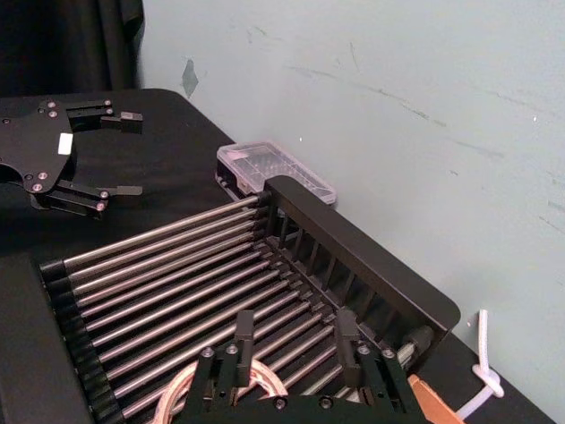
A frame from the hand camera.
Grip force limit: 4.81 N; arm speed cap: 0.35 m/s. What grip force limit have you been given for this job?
4.81 N
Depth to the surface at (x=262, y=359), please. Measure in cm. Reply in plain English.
28.9 cm, roughly.
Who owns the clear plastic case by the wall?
I can't tell who owns it from a photo.
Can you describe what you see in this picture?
I see a black rack of parallel metal rods on a dark surface beside a pale wall, with a clear plastic case behind it, a knotted white cord to the right, another black gripper at the left and my own gripper's jaws at the bottom.
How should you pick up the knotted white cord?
I should pinch it gently at the knot and lift slowly so it doesn't snag.
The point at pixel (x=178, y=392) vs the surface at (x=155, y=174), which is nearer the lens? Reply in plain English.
It looks like the point at pixel (x=178, y=392) is nearer.
